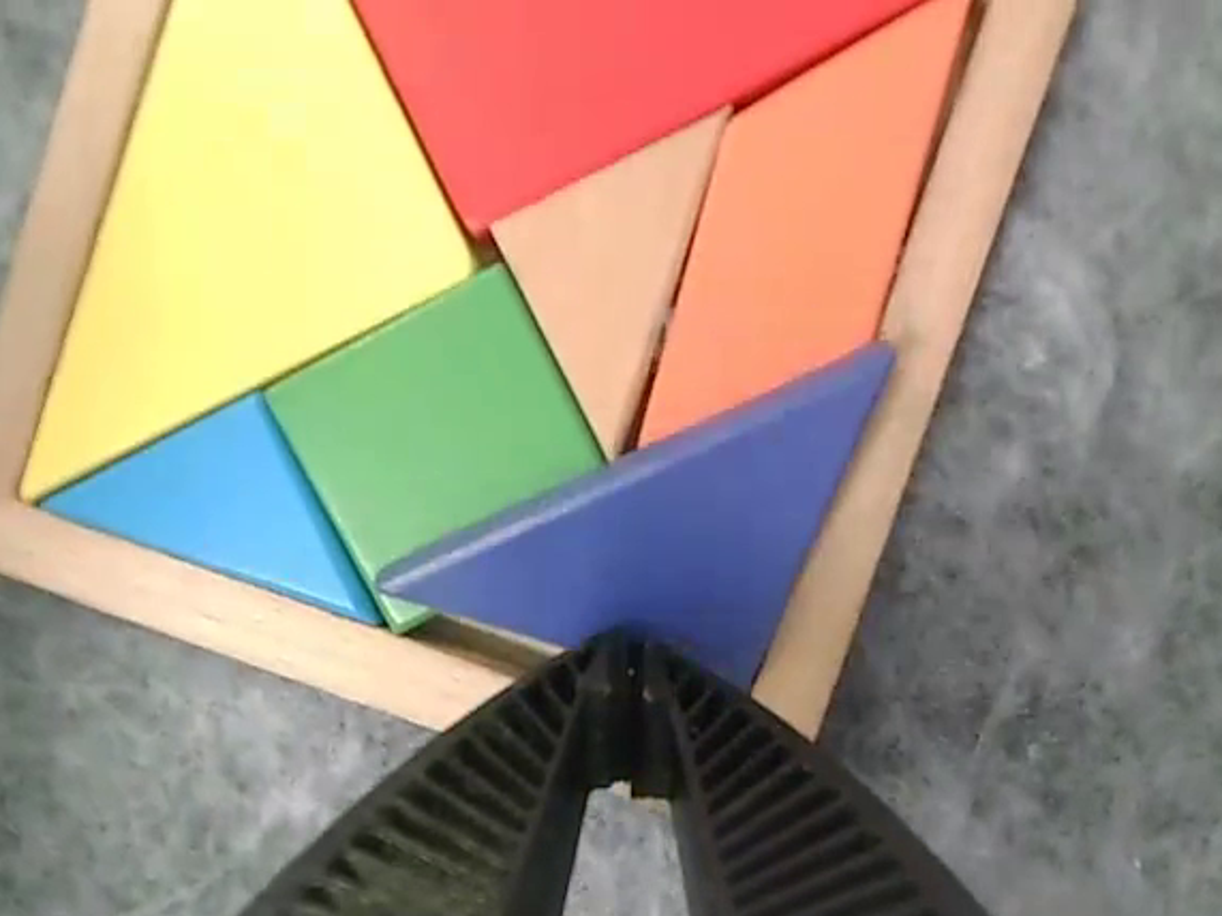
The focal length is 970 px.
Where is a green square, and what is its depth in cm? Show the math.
Pixel: (441, 418)
Opposite edges: (330, 513), (565, 385)
Apparent size = sqrt((565 - 330)**2 + (513 - 385)**2) = 268 px
Physical size ~ 3.6 cm
Depth = focal length * physical size / apparent size = 970 * 3.6 / 268 = 13.0 cm
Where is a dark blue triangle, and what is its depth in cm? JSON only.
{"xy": [679, 544], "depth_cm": 12.0}
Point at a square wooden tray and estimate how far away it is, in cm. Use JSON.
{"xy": [429, 683], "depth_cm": 13.0}
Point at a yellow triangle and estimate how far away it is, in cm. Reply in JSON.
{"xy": [277, 219], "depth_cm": 12.8}
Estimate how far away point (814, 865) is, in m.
0.089
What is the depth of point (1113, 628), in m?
0.130
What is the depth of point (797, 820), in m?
0.096
